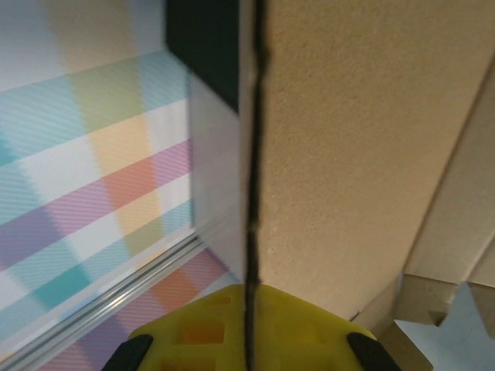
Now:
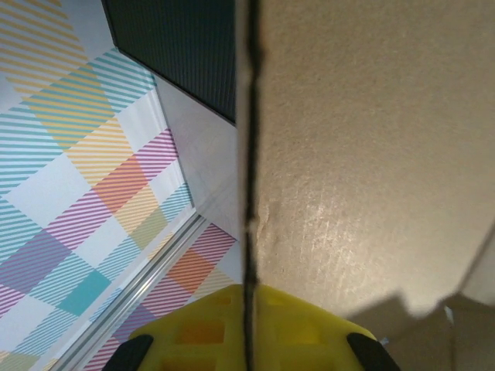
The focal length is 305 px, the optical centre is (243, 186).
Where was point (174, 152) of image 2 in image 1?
[189, 164]
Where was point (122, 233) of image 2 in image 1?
[116, 234]
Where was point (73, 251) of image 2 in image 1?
[62, 239]
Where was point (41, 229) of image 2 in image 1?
[37, 206]
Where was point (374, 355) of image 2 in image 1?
on the gripper
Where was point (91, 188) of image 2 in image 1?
[98, 179]
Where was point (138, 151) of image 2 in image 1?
[155, 154]
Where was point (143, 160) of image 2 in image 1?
[156, 164]
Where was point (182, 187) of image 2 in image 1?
[187, 204]
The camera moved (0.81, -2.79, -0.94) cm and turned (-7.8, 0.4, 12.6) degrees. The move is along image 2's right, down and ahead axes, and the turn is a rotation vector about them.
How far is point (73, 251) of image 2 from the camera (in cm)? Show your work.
In image 1: (62, 239)
Lens distortion: small
Without the rotation = (62, 239) rotated by (7.8, -0.4, -12.6) degrees = (74, 235)
Disparity in y = 235 - 251 = -16 px
Pixels from centre = 235 - 186 = 49 px
Depth = (focal length * move down - pixels from centre * move ahead) / disparity = (305 * (-2.79) - 49 * (-0.94)) / (-16) = (-850.95 - (-46.06)) / (-16) = -804.89 / (-16) = 50.3 cm
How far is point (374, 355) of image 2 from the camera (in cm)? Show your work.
In image 1: it moves with the camera, so can't triangulate
Estimated depth ≈ 5.6 cm
